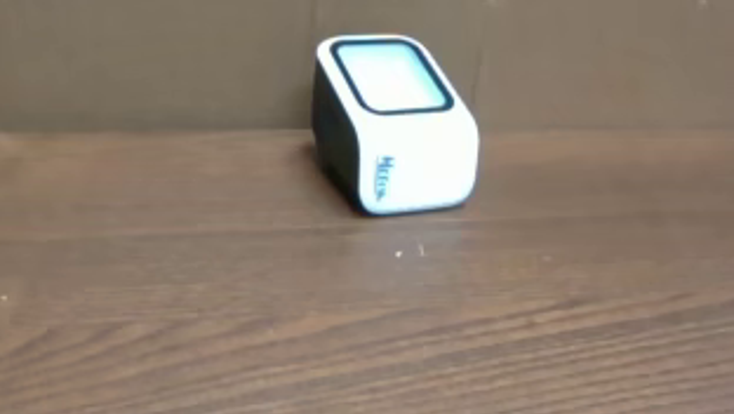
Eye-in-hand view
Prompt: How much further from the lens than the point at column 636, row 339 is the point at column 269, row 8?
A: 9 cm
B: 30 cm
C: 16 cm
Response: C

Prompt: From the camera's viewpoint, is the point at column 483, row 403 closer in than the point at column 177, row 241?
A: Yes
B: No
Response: A

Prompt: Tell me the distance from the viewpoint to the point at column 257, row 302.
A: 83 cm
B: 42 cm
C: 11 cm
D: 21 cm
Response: B

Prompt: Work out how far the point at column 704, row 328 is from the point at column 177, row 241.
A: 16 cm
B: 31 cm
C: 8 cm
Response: B

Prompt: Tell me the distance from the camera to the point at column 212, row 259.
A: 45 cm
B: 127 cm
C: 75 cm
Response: A

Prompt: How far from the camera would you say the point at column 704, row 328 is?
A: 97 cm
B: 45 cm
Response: B

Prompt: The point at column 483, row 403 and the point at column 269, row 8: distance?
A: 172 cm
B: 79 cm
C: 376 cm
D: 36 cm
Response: D

